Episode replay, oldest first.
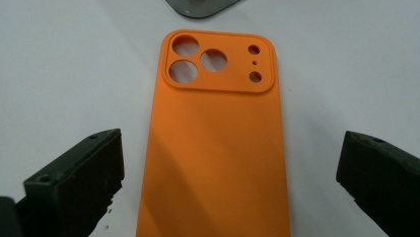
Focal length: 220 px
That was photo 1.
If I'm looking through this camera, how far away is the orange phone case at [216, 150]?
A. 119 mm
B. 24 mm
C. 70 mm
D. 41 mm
A.
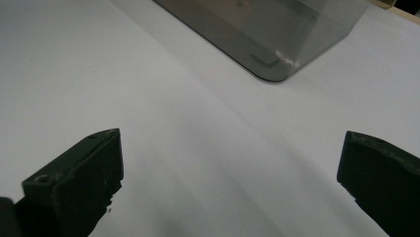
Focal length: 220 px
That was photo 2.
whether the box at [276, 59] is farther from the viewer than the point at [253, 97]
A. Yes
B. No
A.
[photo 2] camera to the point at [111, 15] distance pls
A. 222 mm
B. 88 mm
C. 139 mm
A.
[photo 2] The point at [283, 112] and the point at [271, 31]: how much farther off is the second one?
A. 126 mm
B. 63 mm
B.
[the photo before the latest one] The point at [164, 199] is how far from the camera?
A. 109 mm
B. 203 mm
A.
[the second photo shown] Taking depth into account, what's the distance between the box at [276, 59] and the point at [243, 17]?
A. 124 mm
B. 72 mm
B.
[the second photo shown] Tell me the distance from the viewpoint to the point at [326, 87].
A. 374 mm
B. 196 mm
B.
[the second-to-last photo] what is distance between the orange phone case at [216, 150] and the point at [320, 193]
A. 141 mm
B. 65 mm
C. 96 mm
B.
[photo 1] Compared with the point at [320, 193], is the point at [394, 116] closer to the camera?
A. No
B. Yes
A.
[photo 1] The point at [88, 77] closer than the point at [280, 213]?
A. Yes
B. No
B.
